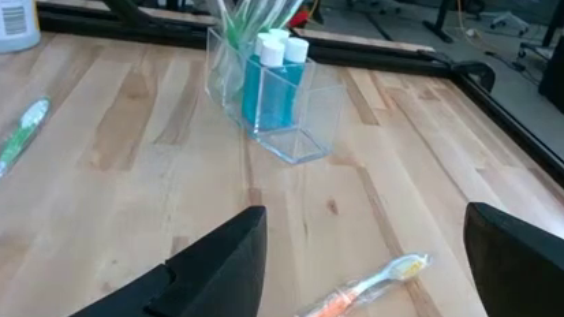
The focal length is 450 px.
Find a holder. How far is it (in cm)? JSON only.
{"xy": [282, 101], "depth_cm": 46.5}
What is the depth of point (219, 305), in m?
0.074
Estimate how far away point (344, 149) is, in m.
0.480
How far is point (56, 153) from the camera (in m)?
0.380
